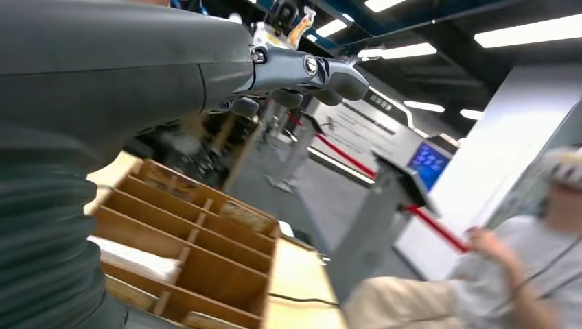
Along the camera's viewing axis, pixel (298, 18) is 1.67 meters out.
The distance from the camera to pixel (287, 42) is 1.67 meters.
From the lens, pixel (268, 29) is about 1.61 meters away.
Measured in 3D, the distance from pixel (298, 18) to pixel (287, 42) is 0.15 meters.
